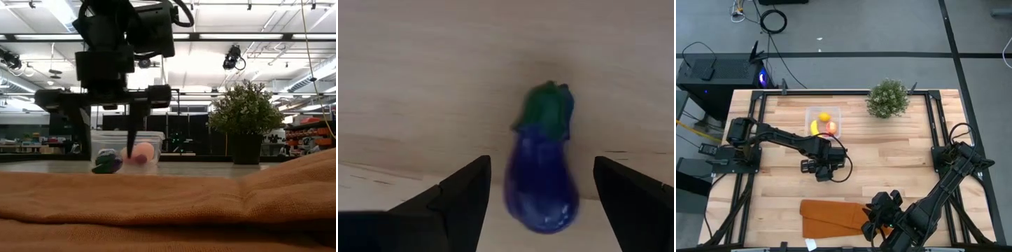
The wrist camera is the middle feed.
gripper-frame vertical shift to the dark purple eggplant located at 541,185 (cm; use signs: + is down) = +0.3
